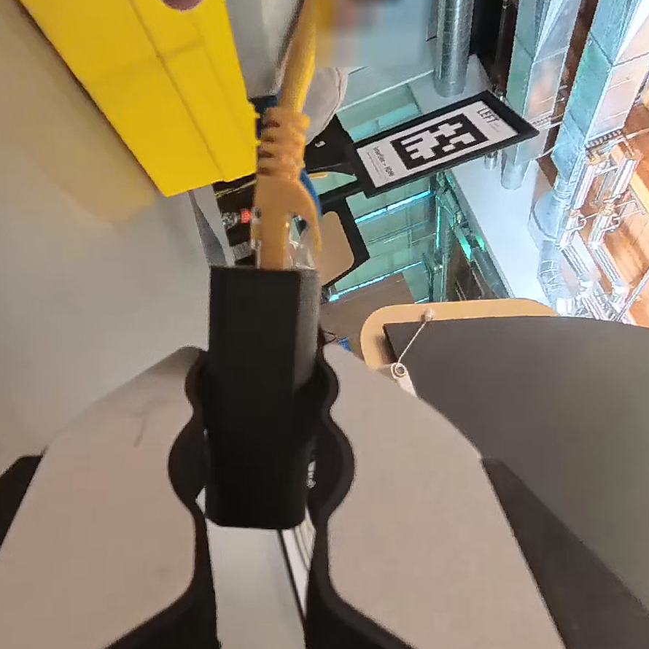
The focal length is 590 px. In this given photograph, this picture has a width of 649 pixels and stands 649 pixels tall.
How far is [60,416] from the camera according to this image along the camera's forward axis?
0.19m

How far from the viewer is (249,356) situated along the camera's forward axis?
108 millimetres

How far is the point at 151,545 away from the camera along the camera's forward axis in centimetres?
7.2

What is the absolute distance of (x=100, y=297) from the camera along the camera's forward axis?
0.27 m

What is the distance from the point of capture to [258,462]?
11.1 cm

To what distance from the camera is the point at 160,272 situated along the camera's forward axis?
0.39 meters

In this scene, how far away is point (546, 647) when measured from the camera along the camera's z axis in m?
0.07

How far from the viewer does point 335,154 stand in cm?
148.6

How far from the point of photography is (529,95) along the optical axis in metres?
5.09
